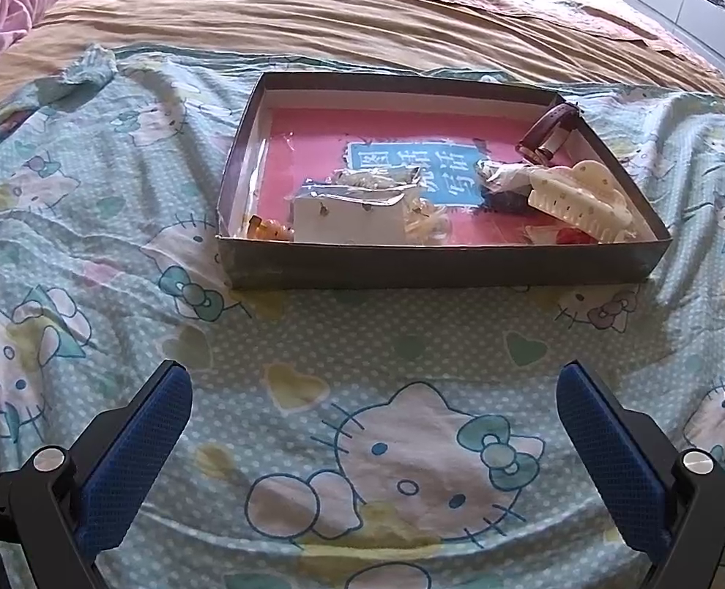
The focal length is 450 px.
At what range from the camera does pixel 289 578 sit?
0.536ft

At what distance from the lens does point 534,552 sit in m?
0.17

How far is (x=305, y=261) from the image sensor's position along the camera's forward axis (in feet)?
0.79

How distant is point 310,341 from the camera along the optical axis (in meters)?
0.24

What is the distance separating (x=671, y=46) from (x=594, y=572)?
1.06 m

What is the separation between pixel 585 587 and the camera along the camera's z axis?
0.514ft

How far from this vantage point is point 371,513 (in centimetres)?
18.4

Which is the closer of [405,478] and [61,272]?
[405,478]

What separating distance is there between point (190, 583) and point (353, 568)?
7.1 centimetres

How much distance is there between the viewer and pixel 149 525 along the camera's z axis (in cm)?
16.8

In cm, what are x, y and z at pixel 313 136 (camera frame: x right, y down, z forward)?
(-4.2, -13.3, 36.5)

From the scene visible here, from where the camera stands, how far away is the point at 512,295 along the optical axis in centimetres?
27.4

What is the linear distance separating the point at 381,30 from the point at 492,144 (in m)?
0.31

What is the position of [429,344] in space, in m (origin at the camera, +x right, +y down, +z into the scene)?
(0.036, 0.028, 0.243)

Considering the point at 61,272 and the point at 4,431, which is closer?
the point at 4,431

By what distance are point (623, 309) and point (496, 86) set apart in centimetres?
25.1

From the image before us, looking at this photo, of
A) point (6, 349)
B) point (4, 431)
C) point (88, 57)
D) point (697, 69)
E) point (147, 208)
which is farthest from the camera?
point (697, 69)
